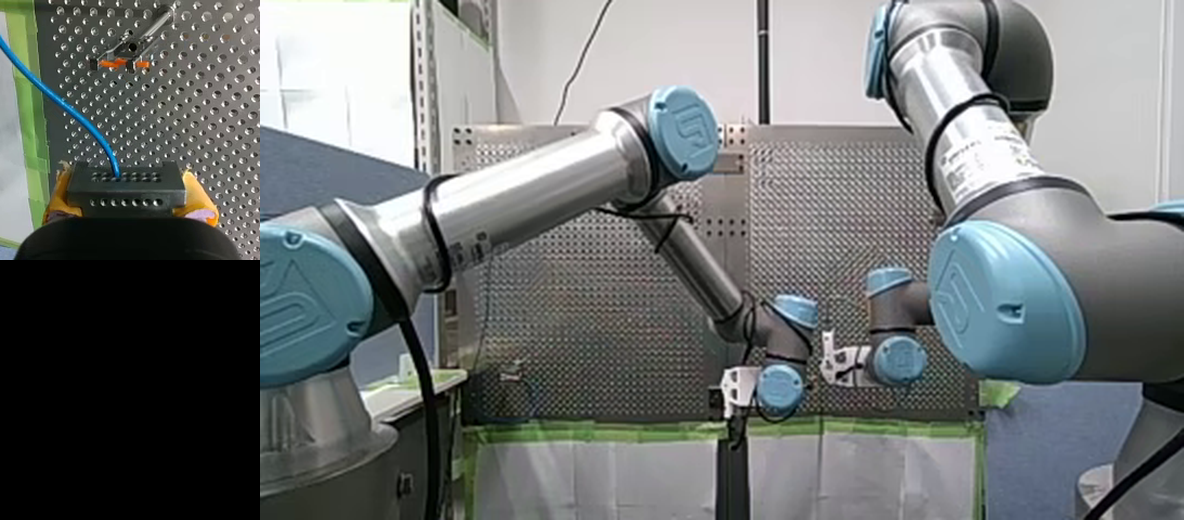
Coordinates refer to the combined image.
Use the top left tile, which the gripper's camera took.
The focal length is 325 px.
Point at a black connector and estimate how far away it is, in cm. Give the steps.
Pixel: (126, 184)
Edge pixels: (67, 189), (184, 189)
Span in pixels = 184 - 67 = 117 px
Actual span: about 4.1 cm
Depth = focal length * actual span / span in pixels = 325 * 4.1 / 117 = 11.4 cm
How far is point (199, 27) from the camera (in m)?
0.330
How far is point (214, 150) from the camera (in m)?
0.396
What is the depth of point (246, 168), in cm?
39.4
